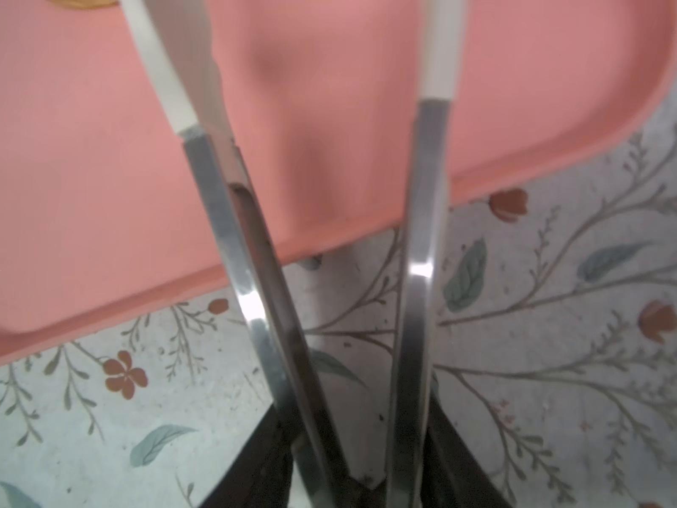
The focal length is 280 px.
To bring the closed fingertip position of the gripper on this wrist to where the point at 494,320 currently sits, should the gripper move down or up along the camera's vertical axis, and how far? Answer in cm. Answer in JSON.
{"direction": "up", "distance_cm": 2.8}

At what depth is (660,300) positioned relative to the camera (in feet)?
0.266

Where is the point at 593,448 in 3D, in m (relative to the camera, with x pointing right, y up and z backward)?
(0.082, -0.059, -0.087)

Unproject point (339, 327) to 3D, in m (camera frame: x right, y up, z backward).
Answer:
(0.001, -0.024, -0.101)

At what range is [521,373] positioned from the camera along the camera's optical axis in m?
0.090

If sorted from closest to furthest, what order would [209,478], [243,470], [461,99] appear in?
[243,470] → [461,99] → [209,478]

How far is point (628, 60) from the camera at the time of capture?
7.5cm

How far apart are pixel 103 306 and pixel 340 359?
0.092 m

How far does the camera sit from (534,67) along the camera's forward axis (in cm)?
8.2

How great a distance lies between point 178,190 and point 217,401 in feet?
0.245

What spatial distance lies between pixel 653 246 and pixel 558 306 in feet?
0.106

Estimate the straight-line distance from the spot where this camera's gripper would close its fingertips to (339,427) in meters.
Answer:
0.012

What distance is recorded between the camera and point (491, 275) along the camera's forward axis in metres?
0.090

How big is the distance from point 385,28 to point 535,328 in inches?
4.07

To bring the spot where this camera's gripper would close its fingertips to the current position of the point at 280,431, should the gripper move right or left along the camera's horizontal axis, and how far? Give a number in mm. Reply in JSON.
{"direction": "left", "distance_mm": 21}

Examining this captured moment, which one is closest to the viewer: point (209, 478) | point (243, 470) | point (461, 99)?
point (243, 470)

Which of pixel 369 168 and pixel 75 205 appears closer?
pixel 369 168

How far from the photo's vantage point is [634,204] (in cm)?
8.1

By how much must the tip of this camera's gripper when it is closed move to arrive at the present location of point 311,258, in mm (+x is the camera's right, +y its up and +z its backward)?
(-15, 47, -6)

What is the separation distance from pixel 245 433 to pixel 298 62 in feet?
0.413

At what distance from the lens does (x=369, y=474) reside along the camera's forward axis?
0.101 metres

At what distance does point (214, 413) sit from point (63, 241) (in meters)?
0.086

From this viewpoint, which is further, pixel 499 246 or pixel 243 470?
pixel 499 246

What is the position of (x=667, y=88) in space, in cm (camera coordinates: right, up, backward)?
(8.4, 4.0, -6.6)

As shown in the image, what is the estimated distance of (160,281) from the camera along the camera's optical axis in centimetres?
11.1

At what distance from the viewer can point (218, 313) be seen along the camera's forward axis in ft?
0.358

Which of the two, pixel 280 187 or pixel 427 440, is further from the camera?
pixel 280 187
